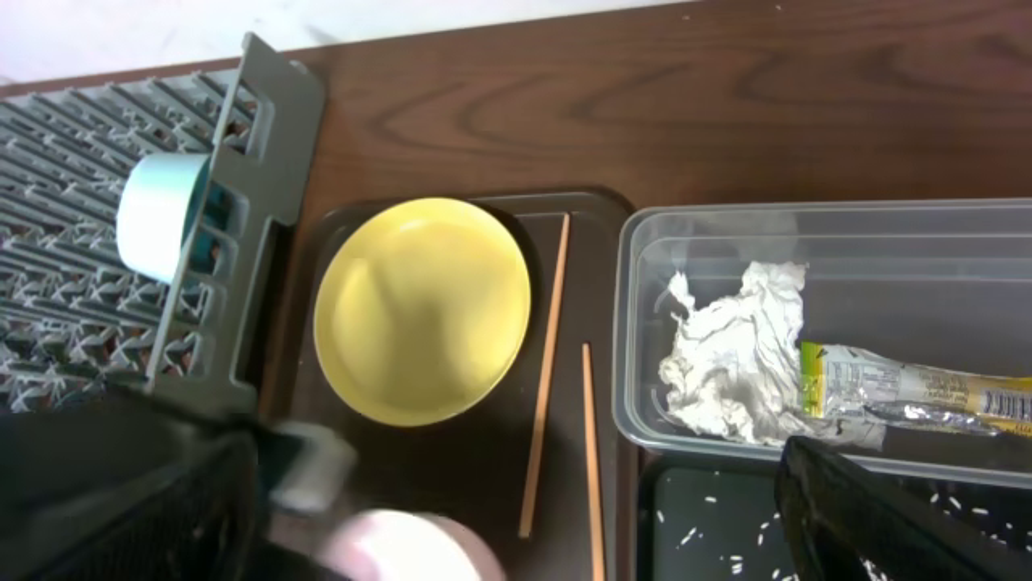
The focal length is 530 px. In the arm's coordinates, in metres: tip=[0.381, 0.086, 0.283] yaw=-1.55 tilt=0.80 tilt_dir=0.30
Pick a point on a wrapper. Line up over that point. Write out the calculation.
Wrapper: pixel (903, 388)
Spot straight below the gripper: (630, 473)
Error right in the image ≈ 0.161 m
Error up in the image ≈ 0.047 m
Image right, in the arm's axes = (cos(yaw), sin(yaw)) = (cos(-1.55), sin(-1.55)) = (0.021, -1.000)
Image up, in the arm's axes = (-sin(yaw), cos(yaw)) = (1.000, 0.021)
Move = error right × image right + error up × image up = 0.161 × (0.021, -1.000) + 0.047 × (1.000, 0.021) = (0.050, -0.160) m
Goal = tip + move = (0.381, 0.086) + (0.050, -0.160) = (0.431, -0.074) m
Length of the move = √(0.050² + (-0.160)²) = 0.168 m
Already lined up (within 0.02 m)? 0.168 ≥ 0.02, so no
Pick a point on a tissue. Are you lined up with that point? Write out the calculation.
Tissue: pixel (729, 351)
Spot straight below the gripper: (630, 473)
Error right in the image ≈ 0.070 m
Error up in the image ≈ 0.075 m
Image right, in the arm's axes = (cos(yaw), sin(yaw)) = (cos(-1.55), sin(-1.55)) = (0.021, -1.000)
Image up, in the arm's axes = (-sin(yaw), cos(yaw)) = (1.000, 0.021)
Move = error right × image right + error up × image up = 0.070 × (0.021, -1.000) + 0.075 × (1.000, 0.021) = (0.076, -0.068) m
Goal = tip + move = (0.381, 0.086) + (0.076, -0.068) = (0.457, 0.018) m
Length of the move = √(0.076² + (-0.068)²) = 0.102 m
Lined up (within 0.02 m)? 0.102 ≥ 0.02, so no
